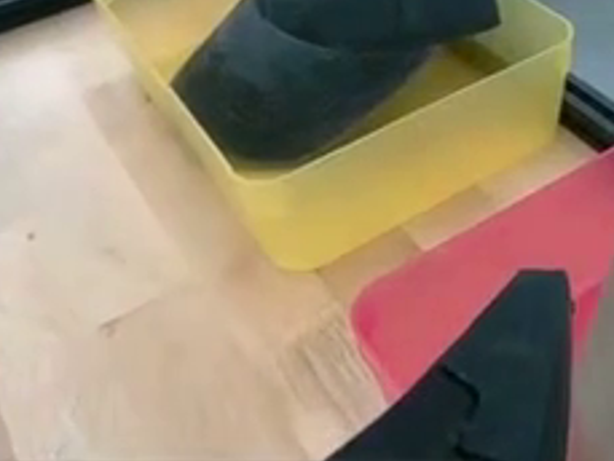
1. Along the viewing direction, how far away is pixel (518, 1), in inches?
17.7 inches
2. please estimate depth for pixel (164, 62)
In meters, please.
0.590 meters
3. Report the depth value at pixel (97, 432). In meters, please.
0.397 meters
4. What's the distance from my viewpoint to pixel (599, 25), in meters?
2.035 meters
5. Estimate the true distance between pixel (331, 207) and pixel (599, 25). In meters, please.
1.839 meters
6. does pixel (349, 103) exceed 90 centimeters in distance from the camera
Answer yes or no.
No
